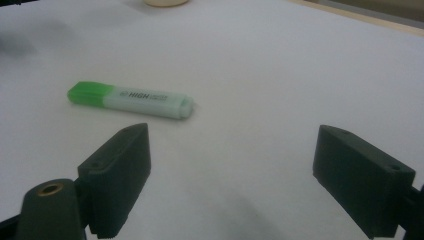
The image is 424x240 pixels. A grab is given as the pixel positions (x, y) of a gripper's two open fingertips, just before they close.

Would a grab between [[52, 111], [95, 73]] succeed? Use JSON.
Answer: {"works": false, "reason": "off_balance"}

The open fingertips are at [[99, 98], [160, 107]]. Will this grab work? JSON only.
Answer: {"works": false, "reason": "too_narrow"}

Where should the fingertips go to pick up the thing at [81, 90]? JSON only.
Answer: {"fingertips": [[108, 126], [146, 83]]}

